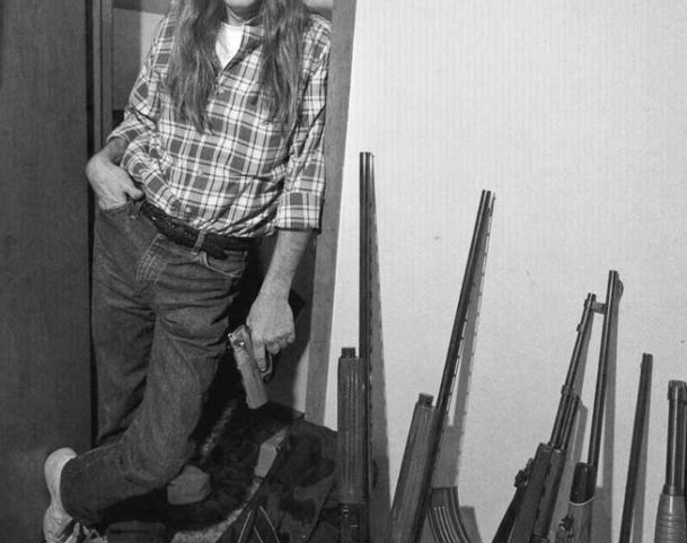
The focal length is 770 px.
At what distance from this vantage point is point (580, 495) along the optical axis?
1148 millimetres

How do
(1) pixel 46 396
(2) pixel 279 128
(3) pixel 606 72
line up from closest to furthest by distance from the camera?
(3) pixel 606 72 → (2) pixel 279 128 → (1) pixel 46 396

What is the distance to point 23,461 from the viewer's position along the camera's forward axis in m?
1.70

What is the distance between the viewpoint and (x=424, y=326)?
139 centimetres

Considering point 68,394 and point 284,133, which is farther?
point 68,394

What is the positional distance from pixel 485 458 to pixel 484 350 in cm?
20

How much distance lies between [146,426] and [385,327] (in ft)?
1.67

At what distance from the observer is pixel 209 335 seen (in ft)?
4.96

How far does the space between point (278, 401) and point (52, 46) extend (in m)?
0.95

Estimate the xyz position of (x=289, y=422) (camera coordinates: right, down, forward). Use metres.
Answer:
(-0.13, 0.38, 1.97)

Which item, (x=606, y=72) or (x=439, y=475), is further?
(x=439, y=475)

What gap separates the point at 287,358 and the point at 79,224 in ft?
1.82

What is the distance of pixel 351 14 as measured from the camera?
53.1 inches

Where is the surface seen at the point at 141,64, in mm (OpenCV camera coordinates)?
(-432, -445, 1678)

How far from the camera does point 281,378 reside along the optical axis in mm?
1914

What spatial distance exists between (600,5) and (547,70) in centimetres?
12

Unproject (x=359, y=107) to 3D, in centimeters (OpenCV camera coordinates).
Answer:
(3, -29, 138)

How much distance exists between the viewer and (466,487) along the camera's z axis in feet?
4.58

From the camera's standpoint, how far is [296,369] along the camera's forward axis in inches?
74.4

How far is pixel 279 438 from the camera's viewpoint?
5.87 feet

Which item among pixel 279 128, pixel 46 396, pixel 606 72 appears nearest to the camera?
pixel 606 72

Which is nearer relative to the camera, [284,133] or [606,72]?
[606,72]

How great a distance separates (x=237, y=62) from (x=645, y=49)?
0.71 meters
